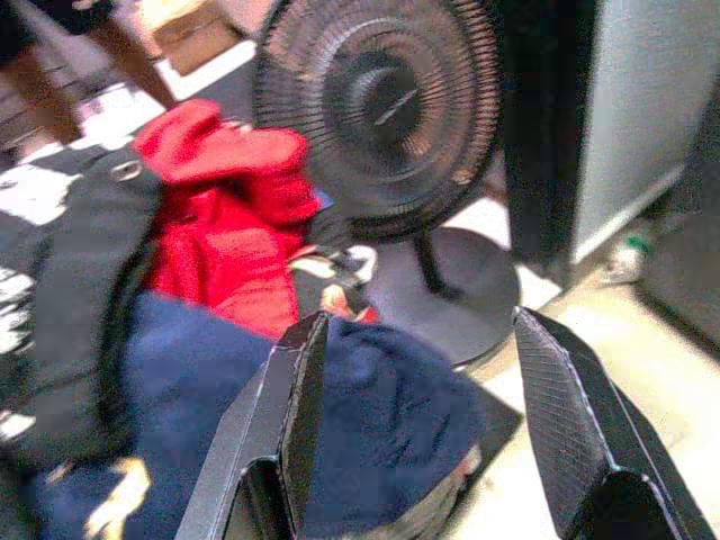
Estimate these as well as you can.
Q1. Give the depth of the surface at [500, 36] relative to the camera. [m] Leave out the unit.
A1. 0.549

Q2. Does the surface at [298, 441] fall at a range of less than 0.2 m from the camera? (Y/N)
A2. Y

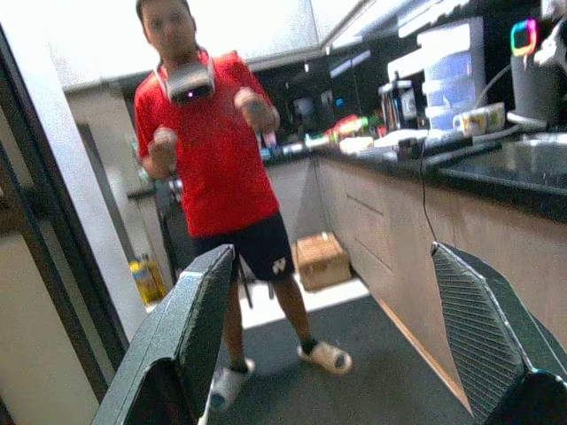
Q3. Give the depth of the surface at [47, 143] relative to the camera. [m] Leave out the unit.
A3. 0.875

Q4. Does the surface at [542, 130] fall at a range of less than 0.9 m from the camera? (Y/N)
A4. N

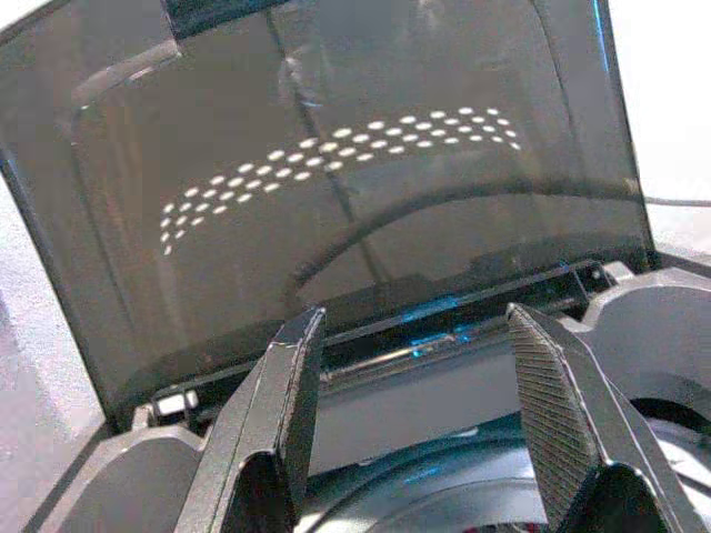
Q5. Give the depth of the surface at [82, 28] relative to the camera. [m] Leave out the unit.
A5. 0.284

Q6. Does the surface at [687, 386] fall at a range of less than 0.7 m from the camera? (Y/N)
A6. Y

